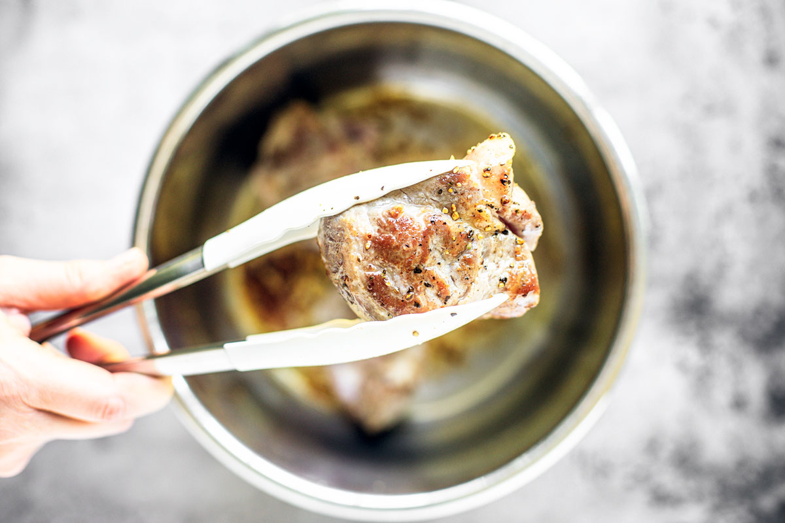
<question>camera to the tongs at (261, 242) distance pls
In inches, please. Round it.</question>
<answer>10 in.</answer>
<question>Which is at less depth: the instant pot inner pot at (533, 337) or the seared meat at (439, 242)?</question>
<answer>That's the seared meat.</answer>
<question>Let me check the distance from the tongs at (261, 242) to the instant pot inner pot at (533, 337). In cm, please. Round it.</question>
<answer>It comes to 20 cm.</answer>
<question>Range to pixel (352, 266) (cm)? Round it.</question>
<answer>I'd say 24 cm.</answer>
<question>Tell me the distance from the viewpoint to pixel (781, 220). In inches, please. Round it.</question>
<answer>Maybe 16 in.</answer>
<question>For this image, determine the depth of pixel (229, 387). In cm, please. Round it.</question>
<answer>I'd estimate 37 cm.</answer>
